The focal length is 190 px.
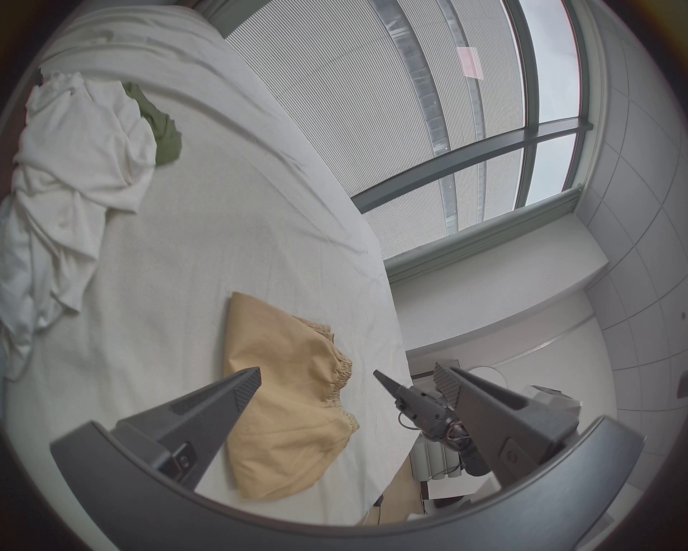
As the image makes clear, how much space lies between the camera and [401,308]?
2007 mm

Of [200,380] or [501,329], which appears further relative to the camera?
[501,329]

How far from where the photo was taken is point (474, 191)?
1240 millimetres

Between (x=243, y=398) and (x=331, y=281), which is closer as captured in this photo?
(x=243, y=398)

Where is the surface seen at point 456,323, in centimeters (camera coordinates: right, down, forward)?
(116.9, 49.0, 170.0)

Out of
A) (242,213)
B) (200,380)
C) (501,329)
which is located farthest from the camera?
(501,329)

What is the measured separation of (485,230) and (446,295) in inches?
30.62

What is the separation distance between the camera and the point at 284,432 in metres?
0.17

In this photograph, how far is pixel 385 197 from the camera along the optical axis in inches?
49.49

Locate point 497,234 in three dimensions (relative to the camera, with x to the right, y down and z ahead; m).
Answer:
(1.579, -0.427, 1.529)

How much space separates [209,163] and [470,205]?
5.853 ft

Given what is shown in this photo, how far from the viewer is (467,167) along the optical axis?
104.6cm

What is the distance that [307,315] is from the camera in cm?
36.4

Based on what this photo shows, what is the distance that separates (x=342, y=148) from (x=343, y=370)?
1.18m

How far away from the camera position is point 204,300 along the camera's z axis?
0.627ft

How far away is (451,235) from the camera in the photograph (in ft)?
5.32

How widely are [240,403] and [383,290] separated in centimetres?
102.9

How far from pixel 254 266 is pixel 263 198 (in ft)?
0.54

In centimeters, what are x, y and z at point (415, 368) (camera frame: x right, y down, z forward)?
(96.4, 124.1, 224.1)

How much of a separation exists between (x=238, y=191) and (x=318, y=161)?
2.178 feet

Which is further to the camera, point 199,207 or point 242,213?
point 242,213

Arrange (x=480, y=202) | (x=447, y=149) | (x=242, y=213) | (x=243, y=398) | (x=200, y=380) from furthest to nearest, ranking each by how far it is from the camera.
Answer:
1. (x=480, y=202)
2. (x=447, y=149)
3. (x=242, y=213)
4. (x=200, y=380)
5. (x=243, y=398)

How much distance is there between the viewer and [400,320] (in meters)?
1.97
